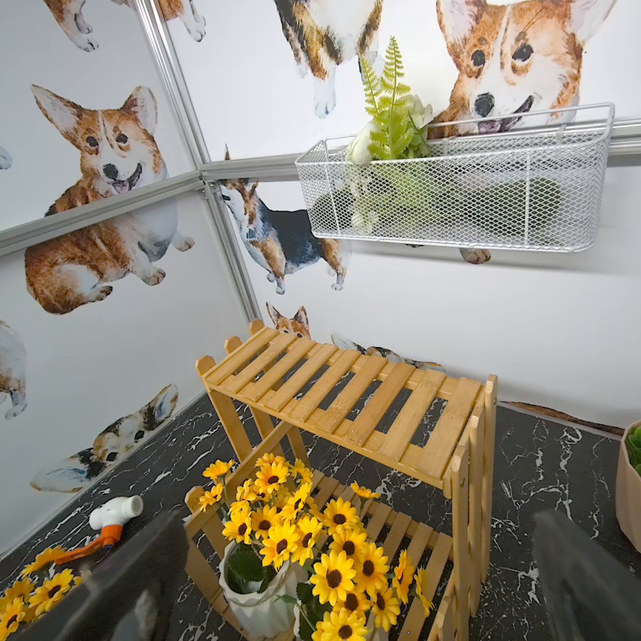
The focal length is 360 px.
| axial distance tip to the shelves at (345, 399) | 20 cm |
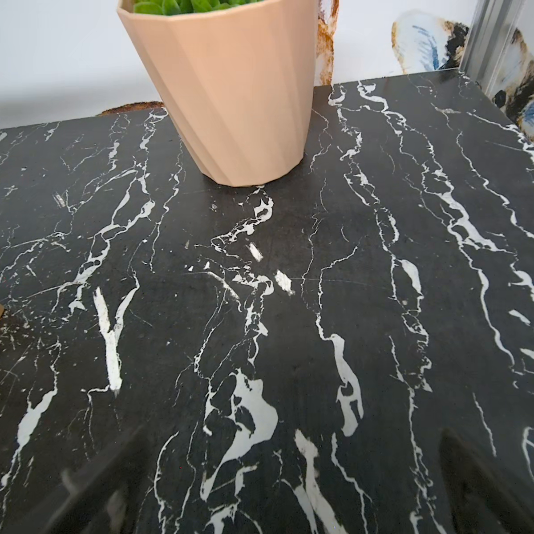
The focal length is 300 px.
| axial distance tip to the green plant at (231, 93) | 16 cm |
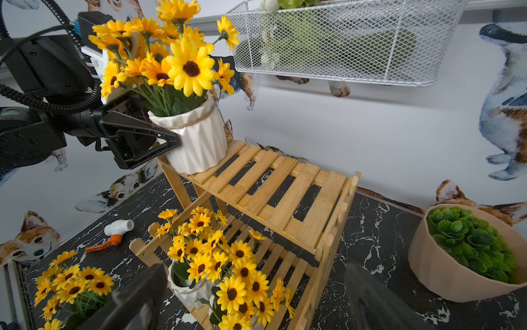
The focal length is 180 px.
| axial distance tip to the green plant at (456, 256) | 15 cm |
